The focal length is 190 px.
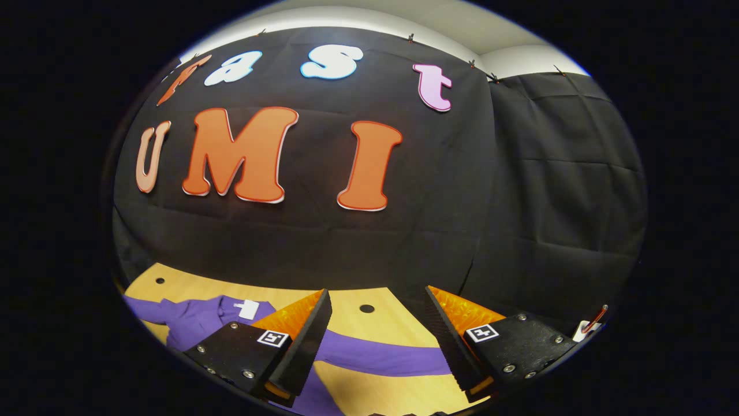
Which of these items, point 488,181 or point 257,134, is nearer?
point 257,134

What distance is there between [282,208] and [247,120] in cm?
31.7

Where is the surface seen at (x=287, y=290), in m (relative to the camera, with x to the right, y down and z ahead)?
(-0.314, 0.330, 0.591)

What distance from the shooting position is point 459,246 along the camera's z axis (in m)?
0.77

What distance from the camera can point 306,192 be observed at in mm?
505

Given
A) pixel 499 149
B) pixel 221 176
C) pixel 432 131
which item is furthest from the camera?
pixel 499 149

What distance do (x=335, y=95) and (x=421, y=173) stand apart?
1.314 ft

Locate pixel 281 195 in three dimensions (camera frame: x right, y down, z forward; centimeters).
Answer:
(-25.3, -5.9, 48.0)

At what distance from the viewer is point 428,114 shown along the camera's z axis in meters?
0.53

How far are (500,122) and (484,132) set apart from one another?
0.14 m

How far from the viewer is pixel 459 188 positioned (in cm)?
67.2

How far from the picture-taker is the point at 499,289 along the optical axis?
23.89 inches

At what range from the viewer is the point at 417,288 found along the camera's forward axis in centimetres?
78.2

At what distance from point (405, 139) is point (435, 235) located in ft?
1.42

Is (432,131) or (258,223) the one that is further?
(432,131)

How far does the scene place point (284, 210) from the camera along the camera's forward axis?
0.50 m

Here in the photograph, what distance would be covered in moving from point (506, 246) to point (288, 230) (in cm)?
84.3

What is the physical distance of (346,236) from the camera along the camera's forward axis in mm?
597

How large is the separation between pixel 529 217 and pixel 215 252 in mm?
1186

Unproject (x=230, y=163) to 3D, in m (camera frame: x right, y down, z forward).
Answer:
(-0.391, -0.156, 0.389)

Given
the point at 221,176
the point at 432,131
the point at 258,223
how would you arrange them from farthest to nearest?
the point at 432,131
the point at 258,223
the point at 221,176

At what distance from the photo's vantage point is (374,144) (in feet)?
1.70

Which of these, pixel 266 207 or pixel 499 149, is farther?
pixel 499 149
